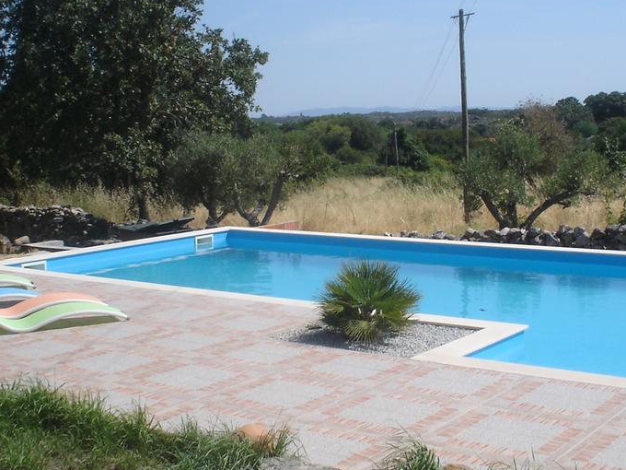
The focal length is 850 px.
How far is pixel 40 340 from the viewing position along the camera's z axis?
305 inches

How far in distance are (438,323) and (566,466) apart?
361 centimetres

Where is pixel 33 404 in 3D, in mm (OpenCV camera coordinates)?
(-1696, 1022, 5363)

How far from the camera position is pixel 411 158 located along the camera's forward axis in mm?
36476

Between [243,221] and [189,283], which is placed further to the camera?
[243,221]

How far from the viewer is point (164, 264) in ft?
46.6

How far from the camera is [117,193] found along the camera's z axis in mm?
18809

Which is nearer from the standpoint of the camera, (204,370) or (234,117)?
(204,370)

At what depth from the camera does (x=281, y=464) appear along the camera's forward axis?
4.33 metres

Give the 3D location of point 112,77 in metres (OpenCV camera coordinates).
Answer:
(-4.42, -3.48, 18.90)

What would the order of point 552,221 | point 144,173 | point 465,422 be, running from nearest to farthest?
1. point 465,422
2. point 552,221
3. point 144,173

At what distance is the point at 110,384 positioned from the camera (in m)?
6.22

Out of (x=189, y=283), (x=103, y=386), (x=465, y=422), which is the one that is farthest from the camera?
(x=189, y=283)

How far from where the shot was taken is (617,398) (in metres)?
5.54

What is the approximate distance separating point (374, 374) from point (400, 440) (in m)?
1.45

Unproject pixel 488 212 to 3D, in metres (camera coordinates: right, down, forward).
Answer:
(3.55, -0.46, 17.10)

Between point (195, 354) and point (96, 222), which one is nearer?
point (195, 354)

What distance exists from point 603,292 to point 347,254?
186 inches

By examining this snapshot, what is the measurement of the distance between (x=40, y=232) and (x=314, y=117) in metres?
41.1

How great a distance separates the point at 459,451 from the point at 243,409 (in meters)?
1.51

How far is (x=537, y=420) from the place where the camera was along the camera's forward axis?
5.12m

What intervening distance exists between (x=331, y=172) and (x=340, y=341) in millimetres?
17098

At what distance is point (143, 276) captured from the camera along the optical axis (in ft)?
42.8
